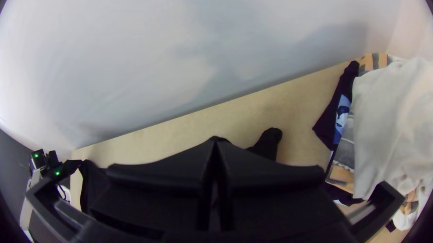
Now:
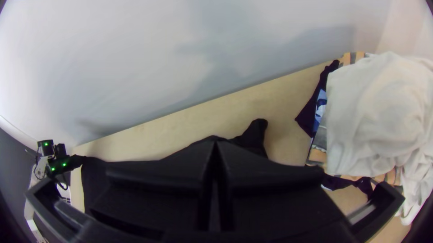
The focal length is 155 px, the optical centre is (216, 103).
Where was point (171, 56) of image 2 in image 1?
[171, 55]
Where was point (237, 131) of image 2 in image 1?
[248, 142]
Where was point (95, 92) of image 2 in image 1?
[91, 95]
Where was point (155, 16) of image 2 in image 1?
[153, 9]
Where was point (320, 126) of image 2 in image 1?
[342, 139]
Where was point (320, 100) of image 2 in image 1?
[341, 107]
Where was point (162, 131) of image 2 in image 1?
[162, 138]
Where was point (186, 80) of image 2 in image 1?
[189, 83]
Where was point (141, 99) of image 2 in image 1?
[140, 103]
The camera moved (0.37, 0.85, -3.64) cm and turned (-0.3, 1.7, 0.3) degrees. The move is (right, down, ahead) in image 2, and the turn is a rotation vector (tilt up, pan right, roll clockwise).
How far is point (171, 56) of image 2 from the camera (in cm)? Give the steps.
Match in image 1: (171, 55)
Lens distortion: small
Corrected for the turn = (171, 55) rotated by (0.3, -1.7, -0.3) degrees = (166, 54)
Disparity in x = 166 - 171 = -5 px, too small to triangulate
Depth ≈ 27.7 cm
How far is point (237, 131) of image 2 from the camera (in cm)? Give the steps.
Match in image 1: (248, 142)
Lens distortion: small
Corrected for the turn = (248, 142) rotated by (0.3, -1.7, -0.3) degrees = (243, 141)
Disparity in y = 141 - 131 = 10 px
Pixels from centre = 141 - 103 = 38 px
Depth = (focal length * move down - pixels from centre * move ahead) / disparity = (155 * 0.85 - 38 * (-3.64)) / 10 = (131.75 - (-138.32)) / 10 = 270.07 / 10 = 27.0 cm
